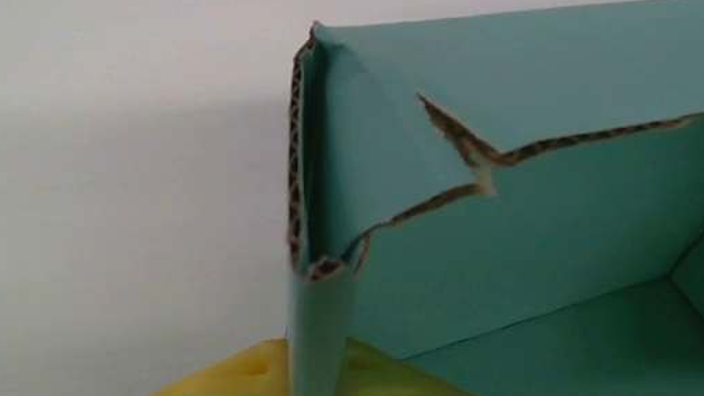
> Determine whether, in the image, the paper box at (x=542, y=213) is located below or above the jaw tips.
above
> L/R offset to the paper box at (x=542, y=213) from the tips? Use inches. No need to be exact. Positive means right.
2
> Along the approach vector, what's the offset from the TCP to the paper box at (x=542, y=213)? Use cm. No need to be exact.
5
